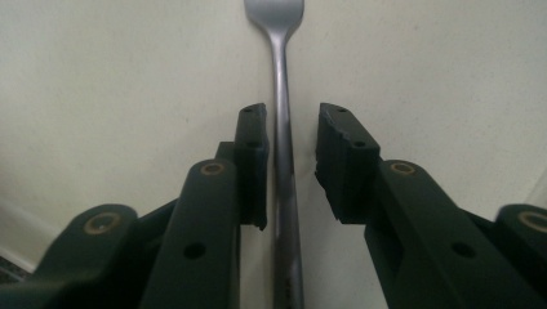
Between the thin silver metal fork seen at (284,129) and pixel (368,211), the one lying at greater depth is the thin silver metal fork seen at (284,129).
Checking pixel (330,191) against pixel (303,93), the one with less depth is pixel (330,191).
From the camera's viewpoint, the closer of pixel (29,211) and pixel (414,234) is pixel (414,234).
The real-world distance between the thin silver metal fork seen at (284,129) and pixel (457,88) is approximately 8.1 centimeters.
